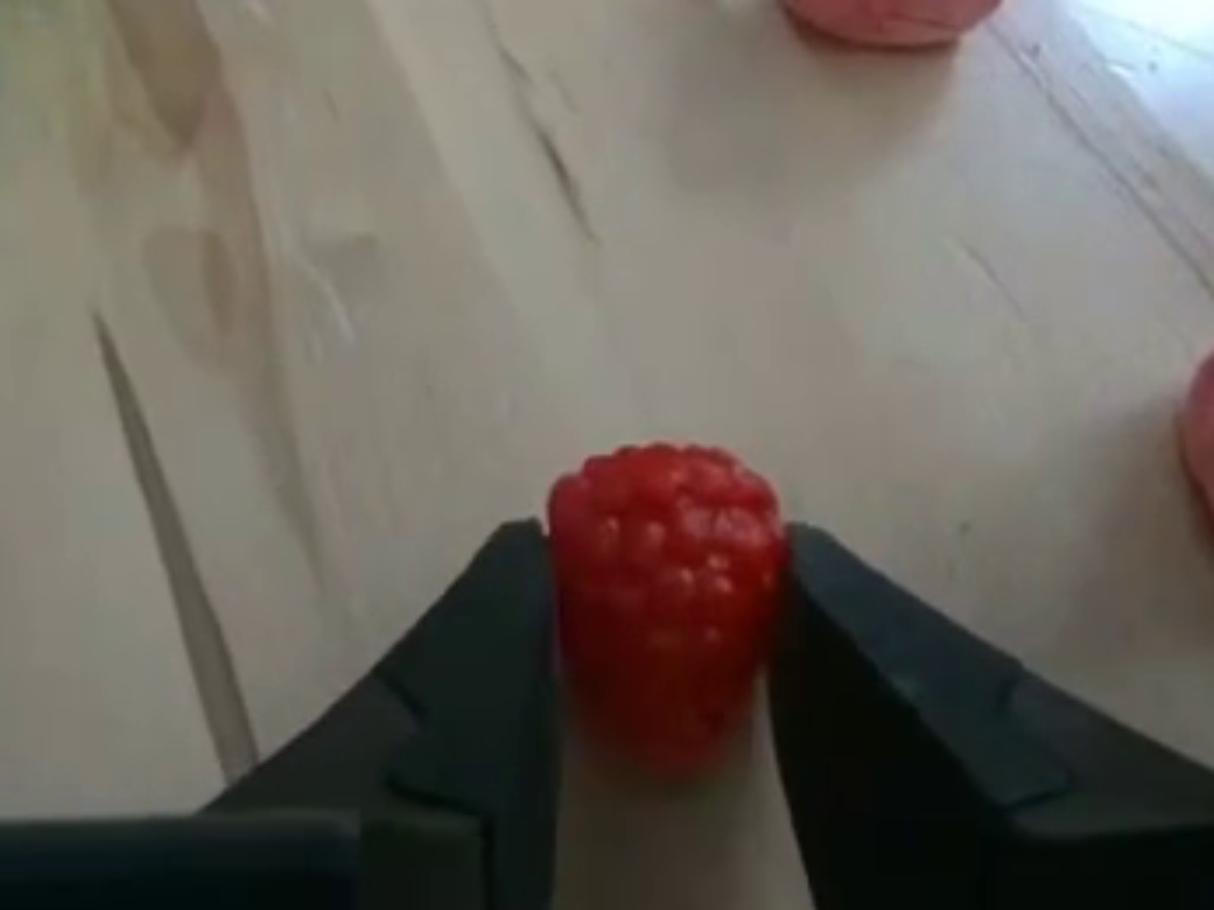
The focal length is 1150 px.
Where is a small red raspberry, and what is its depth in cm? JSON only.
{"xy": [666, 568], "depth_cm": 9.5}
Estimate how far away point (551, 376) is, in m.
0.126
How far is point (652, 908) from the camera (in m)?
0.102
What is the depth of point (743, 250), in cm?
13.5
